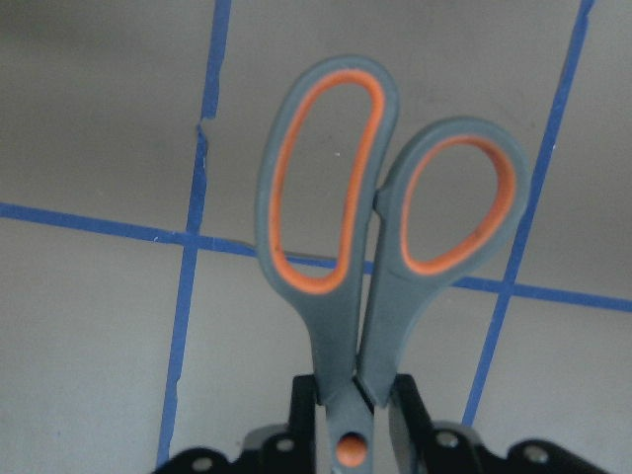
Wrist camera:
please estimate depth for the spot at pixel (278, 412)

358 millimetres

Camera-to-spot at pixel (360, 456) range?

149 millimetres

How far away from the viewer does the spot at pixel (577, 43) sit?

315 millimetres

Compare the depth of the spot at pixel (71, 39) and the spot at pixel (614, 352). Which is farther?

The spot at pixel (614, 352)

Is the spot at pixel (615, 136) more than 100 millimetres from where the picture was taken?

Yes

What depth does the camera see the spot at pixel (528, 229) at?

343 millimetres

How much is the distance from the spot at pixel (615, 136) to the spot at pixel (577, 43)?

73 millimetres

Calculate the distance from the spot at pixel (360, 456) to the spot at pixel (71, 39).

295 millimetres

